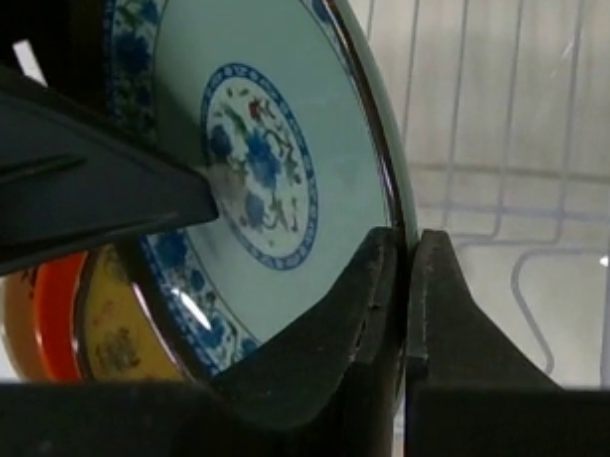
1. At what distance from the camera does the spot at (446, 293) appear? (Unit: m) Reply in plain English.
The spot at (446, 293) appears at a camera distance of 0.107 meters.
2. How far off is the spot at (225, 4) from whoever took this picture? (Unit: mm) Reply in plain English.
The distance from the camera to the spot at (225, 4) is 184 millimeters.
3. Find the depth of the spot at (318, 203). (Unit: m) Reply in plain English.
The spot at (318, 203) is at a depth of 0.181 meters.
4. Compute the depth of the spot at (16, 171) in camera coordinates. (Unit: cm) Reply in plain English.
The camera sees the spot at (16, 171) at a depth of 21.1 centimeters.
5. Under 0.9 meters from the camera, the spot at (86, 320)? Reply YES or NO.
YES
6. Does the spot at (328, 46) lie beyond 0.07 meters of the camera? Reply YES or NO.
YES
